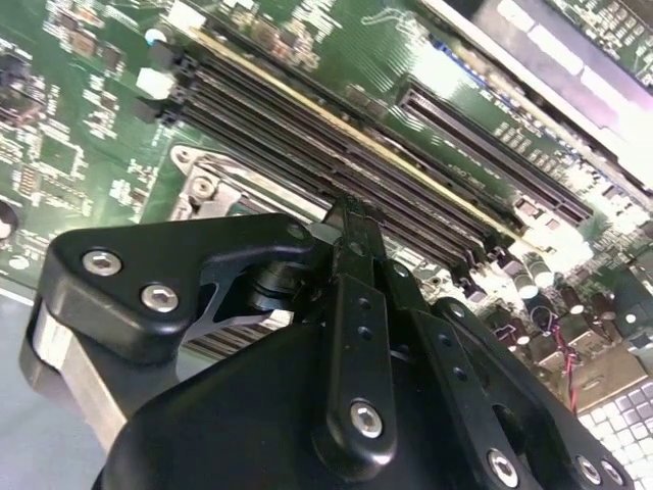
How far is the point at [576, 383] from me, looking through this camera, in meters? 0.194 m.
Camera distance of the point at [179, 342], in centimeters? 7.1 cm.
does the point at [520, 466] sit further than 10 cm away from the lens No.
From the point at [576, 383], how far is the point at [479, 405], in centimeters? 15.6 cm.
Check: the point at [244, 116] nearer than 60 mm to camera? No.
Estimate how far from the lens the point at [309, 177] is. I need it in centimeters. 16.0 cm.
